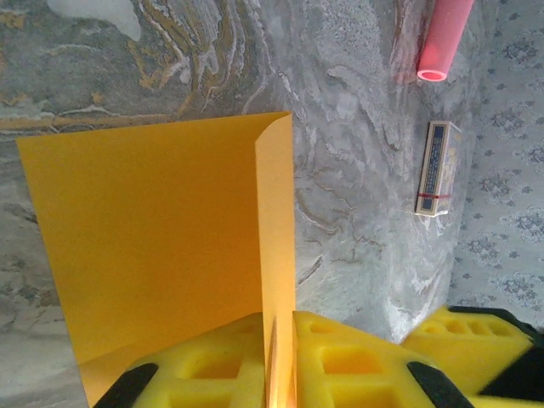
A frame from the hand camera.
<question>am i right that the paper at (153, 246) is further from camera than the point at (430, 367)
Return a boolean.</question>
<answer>True</answer>
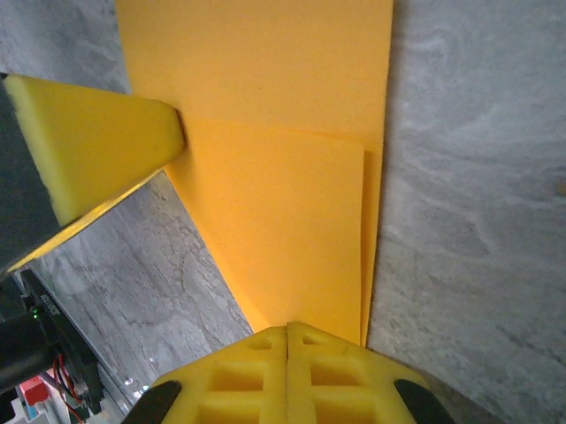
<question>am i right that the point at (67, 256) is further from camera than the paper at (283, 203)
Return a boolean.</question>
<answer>True</answer>
